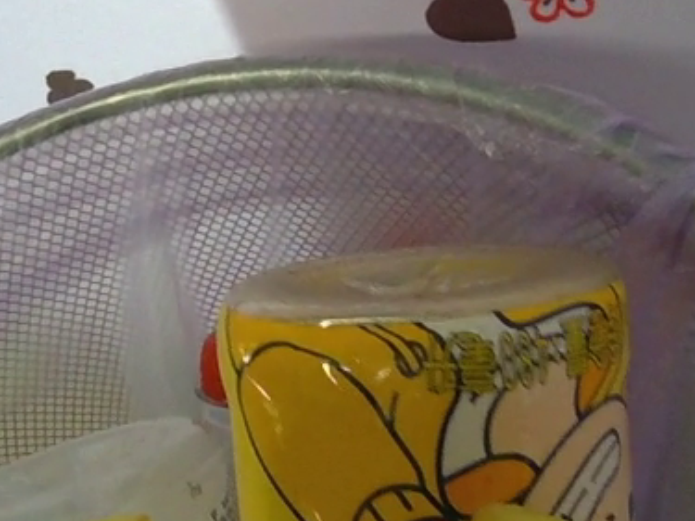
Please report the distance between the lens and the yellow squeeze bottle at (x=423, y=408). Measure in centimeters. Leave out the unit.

9.1

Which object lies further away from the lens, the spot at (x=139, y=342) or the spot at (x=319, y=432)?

spot at (x=139, y=342)

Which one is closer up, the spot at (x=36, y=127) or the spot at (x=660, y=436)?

spot at (x=660, y=436)

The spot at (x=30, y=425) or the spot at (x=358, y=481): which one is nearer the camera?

spot at (x=358, y=481)

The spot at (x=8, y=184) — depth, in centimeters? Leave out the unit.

18.7

